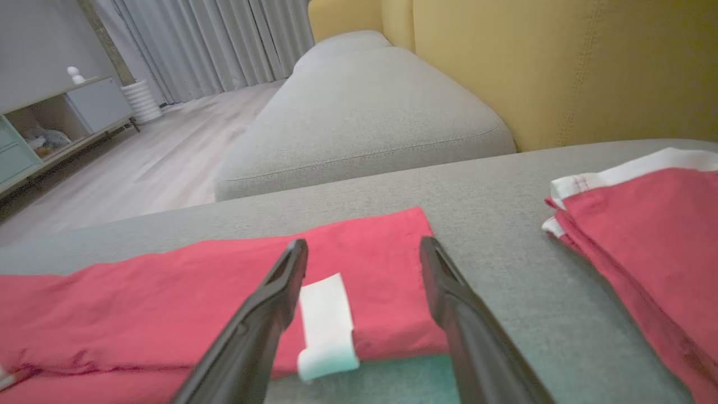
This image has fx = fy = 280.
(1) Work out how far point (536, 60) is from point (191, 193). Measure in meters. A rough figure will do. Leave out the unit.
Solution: 1.33
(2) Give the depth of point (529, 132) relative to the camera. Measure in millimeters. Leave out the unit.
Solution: 464
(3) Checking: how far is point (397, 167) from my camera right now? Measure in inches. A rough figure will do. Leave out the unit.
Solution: 18
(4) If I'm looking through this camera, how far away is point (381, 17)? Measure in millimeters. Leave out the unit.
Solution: 2215
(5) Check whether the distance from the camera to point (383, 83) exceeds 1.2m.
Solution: no
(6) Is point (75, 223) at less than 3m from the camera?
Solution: yes
